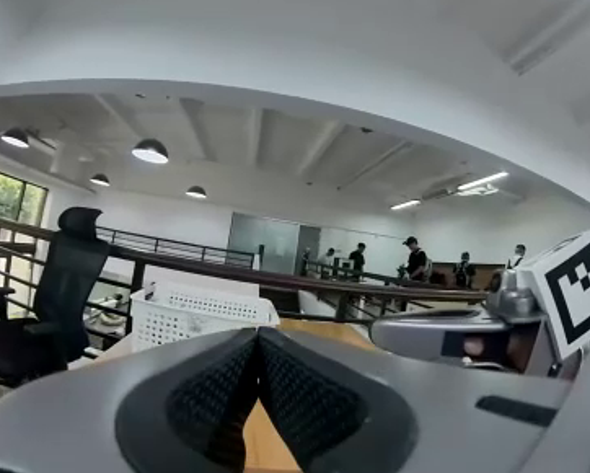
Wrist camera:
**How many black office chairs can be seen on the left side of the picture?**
There is one black office chair on the left.

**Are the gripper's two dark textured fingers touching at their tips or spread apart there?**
The tips of the two fingers are together.

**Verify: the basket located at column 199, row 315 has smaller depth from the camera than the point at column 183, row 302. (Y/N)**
Y

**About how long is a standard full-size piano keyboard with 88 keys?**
A standard 88-key piano keyboard is about 1.2 metres long.

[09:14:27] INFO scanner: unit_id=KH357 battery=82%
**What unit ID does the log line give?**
The unit ID is KH357.

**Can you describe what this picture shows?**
It shows a wide-angle view from a gripper in a white-walled indoor space, with a white plastic basket in front, an office chair to the left, dark railings, hanging lamps and several people in the background.

